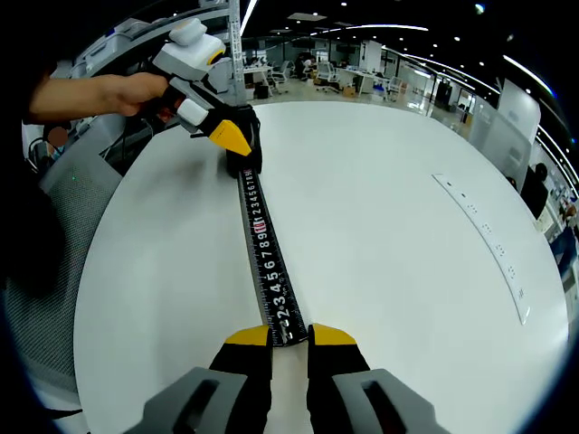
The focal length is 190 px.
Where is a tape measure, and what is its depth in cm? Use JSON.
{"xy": [280, 309], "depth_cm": 11.4}
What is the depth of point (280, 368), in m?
0.103
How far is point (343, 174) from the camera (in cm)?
24.4
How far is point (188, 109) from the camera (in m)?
0.154
